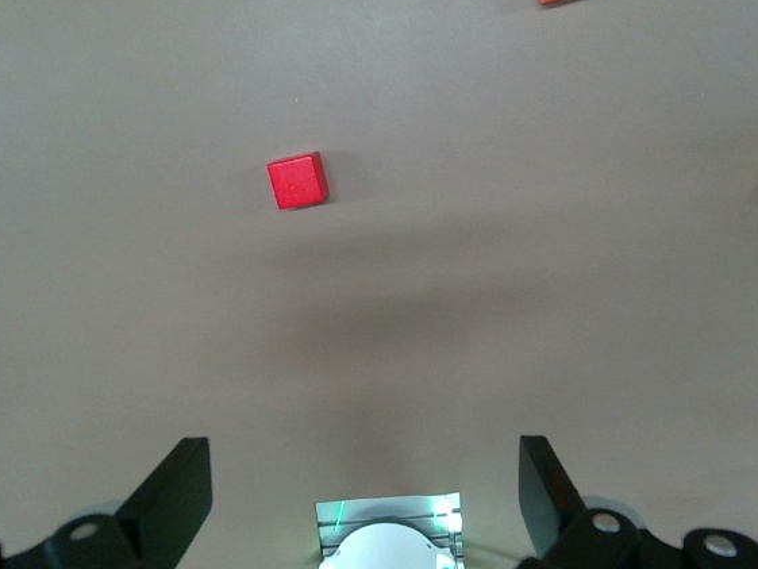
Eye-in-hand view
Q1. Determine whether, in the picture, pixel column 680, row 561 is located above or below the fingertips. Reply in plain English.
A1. Pixel column 680, row 561 appears below the fingertips in the picture.

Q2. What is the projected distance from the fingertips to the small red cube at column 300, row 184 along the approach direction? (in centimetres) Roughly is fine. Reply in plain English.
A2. Along the gripper's pointing direction, the small red cube at column 300, row 184 lies ahead of the fingertips by 39 centimetres.

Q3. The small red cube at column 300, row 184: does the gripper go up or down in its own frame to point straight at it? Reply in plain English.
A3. In the gripper's frame, pointing straight at the small red cube at column 300, row 184 requires the gripper to move up.

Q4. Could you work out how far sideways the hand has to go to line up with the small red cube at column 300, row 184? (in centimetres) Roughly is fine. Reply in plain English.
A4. The left-right offset of the small red cube at column 300, row 184 with respect to the end effector is 9 centimetres to the left.

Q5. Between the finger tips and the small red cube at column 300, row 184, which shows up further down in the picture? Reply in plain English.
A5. In the picture, the finger tips appear further down.

